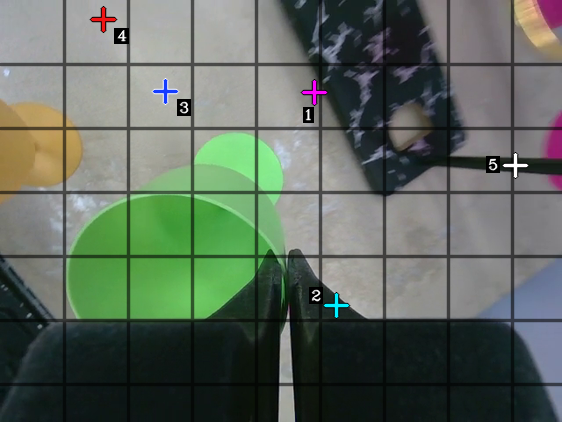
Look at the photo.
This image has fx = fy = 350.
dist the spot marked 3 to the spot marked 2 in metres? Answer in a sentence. The distance of the spot marked 3 from the spot marked 2 is about 0.315 m.
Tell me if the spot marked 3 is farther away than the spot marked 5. yep
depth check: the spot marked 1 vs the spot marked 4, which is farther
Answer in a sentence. Looking at the spot marked 1 and the spot marked 4, the one further back is the spot marked 1.
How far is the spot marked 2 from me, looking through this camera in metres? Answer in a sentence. The spot marked 2 appears at a camera distance of 0.085 m.
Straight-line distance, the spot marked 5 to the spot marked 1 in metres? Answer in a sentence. Going straight from the spot marked 5 to the spot marked 1 covers 0.205 m.
